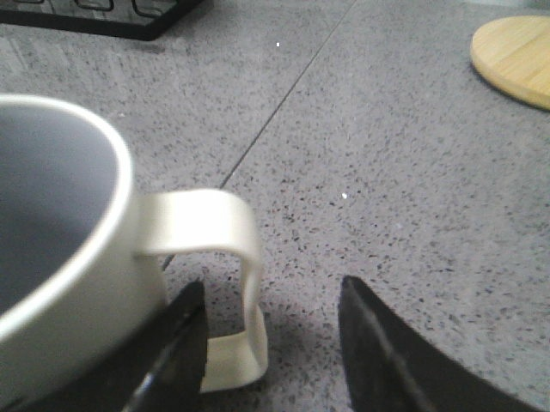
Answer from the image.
Tell me if point (291, 58) is farther away than point (520, 332). True or false?
true
How far does point (91, 69) lie from the point of view of this shot? Report lengths in centimeters. Digits only.
32.4
I wonder if point (28, 141) is further away from the camera than point (381, 269). True or false?
false
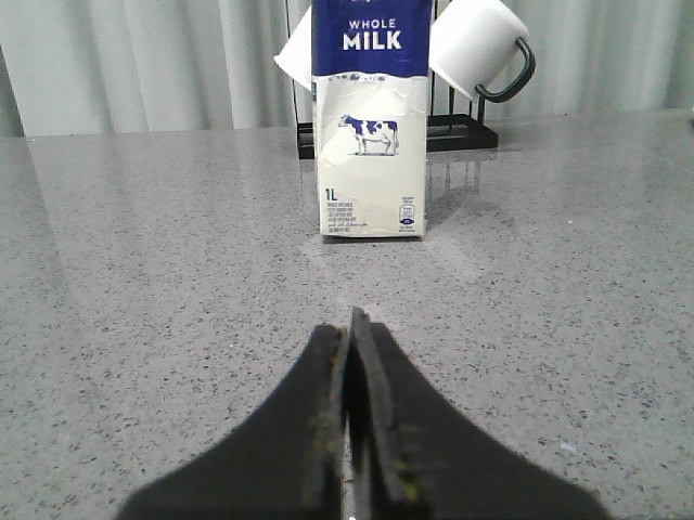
Tell me if point (389, 410) is farther away than point (206, 30). True or false?
false
How far does point (322, 340) lie from the point of view of this shot? Report lengths in centimeters. Digits only.
10.7
I wonder if point (9, 386) is further away from the camera than point (228, 243). True or false?
false
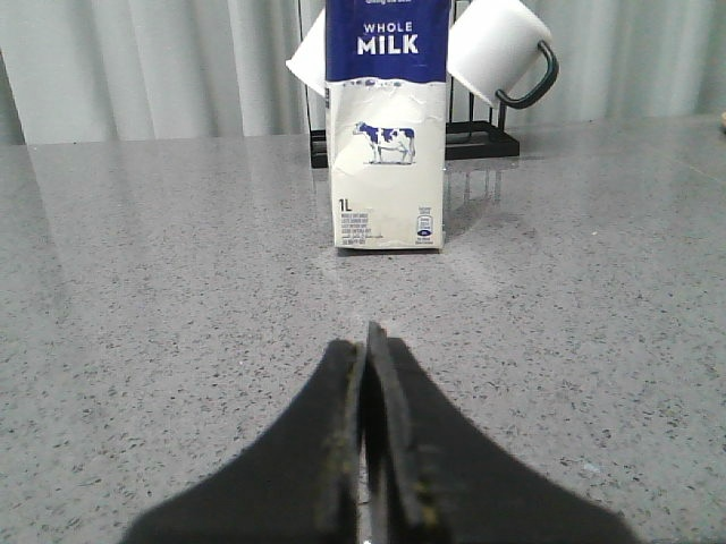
Tell me if point (660, 415) is farther away than point (318, 382). True or false?
true
How far does point (530, 444) lie from the point of view of this shot? Report lengths in centimeters. Digits only.
21.1
I wonder if point (16, 478) is further away from the camera than point (640, 66). True or false?
false
